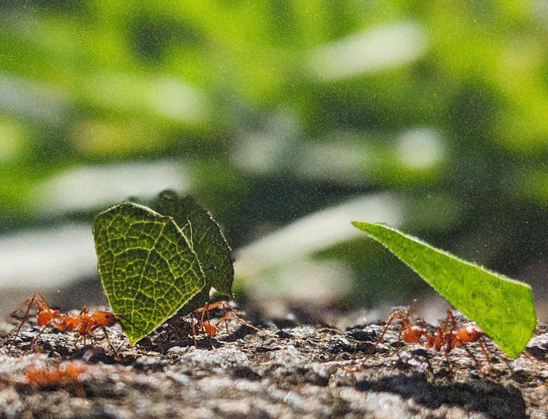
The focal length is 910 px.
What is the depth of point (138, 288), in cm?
7.6
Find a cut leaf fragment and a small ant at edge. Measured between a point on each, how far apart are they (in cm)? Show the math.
Cut leaf fragment: at (467, 287), depth ≈ 7.1 cm
Small ant at edge: at (438, 337), depth ≈ 8.1 cm
Offset in the image plane ≈ 0.5 cm
Depth offset = 8.1 − 7.1 = 1.0 cm
Distance = √(offset in the image plane² + depth offset²) = √(0.5² + 1.0²) = 1.1 cm
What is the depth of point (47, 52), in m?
0.110
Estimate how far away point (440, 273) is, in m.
0.070
